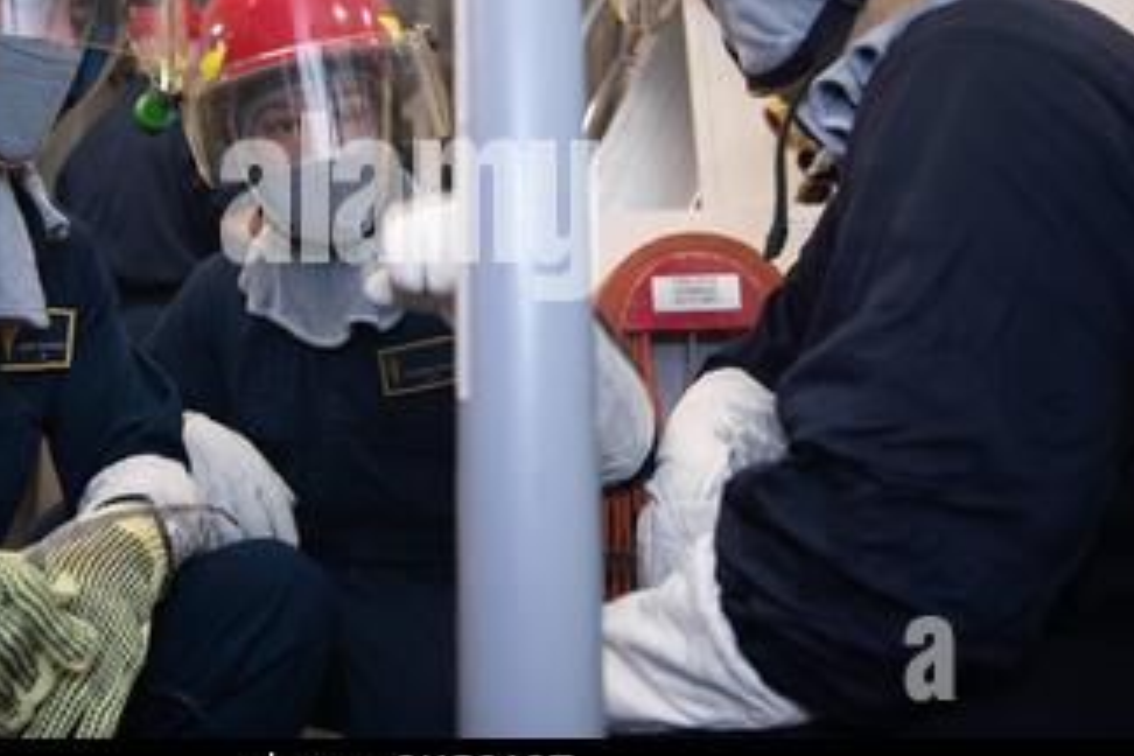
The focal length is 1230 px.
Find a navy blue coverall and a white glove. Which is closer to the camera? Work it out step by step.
Navy blue coverall: at (348, 481), depth ≈ 138.3 cm
White glove: at (705, 463), depth ≈ 100.8 cm
Comparison: 100.8 < 138.3
Closer to the camera: white glove
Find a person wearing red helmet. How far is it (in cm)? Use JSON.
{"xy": [313, 320], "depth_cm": 142.3}
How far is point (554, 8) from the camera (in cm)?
60.3
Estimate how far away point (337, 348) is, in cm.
141.8
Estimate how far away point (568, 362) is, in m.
0.59
